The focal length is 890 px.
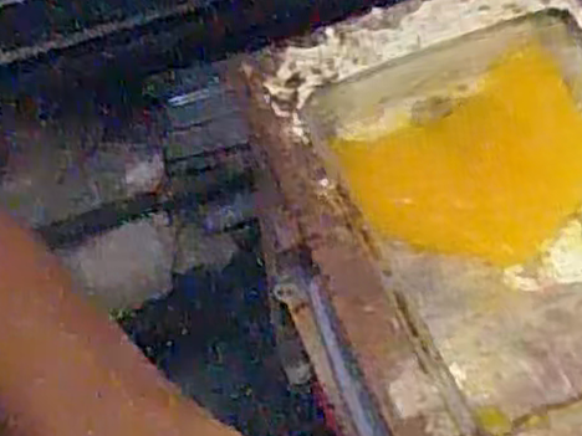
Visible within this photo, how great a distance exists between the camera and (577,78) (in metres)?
0.859

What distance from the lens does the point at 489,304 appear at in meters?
0.807

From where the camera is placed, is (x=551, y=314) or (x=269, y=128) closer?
(x=551, y=314)

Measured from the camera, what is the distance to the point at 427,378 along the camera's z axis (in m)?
0.780

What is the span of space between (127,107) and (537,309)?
1.511 ft

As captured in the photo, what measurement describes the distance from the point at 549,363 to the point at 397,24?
15.40 inches

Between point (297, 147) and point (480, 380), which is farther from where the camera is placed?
point (297, 147)

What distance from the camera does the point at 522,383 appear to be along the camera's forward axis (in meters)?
0.775

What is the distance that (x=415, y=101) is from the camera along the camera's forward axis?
2.873ft

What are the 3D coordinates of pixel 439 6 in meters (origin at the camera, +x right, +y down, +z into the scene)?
(0.160, -0.228, 0.953)

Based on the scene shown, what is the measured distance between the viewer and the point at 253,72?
93.4 centimetres

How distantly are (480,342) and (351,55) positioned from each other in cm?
34.3

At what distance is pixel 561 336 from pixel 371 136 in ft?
0.874

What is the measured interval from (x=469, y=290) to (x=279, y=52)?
0.326m

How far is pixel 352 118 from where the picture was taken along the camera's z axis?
874 millimetres

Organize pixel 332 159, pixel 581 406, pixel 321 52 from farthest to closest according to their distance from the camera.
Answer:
1. pixel 321 52
2. pixel 332 159
3. pixel 581 406

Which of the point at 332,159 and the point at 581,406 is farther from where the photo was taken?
the point at 332,159

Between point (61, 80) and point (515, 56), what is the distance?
0.460 m

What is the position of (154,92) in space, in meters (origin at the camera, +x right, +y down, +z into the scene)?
(-0.138, -0.128, 0.920)

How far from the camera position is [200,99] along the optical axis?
906 millimetres

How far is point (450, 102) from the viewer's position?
2.900 ft

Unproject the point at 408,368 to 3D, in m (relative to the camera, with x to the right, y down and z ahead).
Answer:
(0.104, 0.133, 0.790)

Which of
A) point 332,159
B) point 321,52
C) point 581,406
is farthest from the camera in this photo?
point 321,52
